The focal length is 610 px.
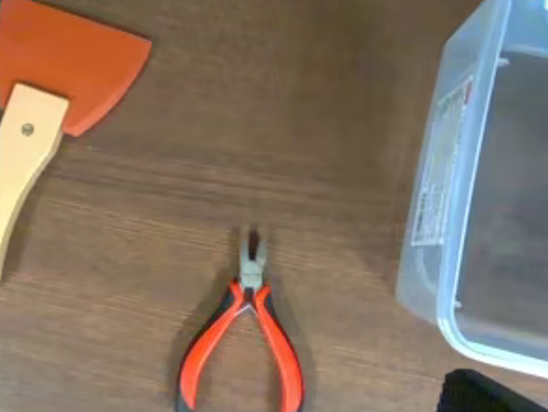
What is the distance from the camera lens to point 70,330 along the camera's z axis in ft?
1.13

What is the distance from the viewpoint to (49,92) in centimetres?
34.4

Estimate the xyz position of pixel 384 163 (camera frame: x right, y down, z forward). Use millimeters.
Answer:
(62, -25, 374)

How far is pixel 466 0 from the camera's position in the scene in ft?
1.27

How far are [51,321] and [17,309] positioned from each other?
22mm

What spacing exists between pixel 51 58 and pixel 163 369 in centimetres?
19.6

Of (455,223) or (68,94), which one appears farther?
(68,94)

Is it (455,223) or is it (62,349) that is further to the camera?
(62,349)

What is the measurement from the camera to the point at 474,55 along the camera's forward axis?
29.8cm

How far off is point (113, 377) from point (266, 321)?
0.313ft

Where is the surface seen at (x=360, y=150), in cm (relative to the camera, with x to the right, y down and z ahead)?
(4.8, -3.3, 37.2)

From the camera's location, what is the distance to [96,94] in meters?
0.35

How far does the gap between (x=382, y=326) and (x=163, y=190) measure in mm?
148

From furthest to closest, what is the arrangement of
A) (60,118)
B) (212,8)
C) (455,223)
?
(212,8) > (60,118) > (455,223)

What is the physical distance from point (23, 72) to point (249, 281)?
0.18 meters

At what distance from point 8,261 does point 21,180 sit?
0.167 feet

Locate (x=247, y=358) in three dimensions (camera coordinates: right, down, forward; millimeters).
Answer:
(-16, 88, 357)

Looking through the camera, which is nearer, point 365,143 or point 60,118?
point 60,118

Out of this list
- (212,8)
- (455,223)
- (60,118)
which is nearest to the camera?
(455,223)

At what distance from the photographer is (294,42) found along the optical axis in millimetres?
372

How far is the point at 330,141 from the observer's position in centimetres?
37.1

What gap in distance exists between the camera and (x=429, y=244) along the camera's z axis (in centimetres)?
31.4

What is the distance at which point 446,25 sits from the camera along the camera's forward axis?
15.11 inches
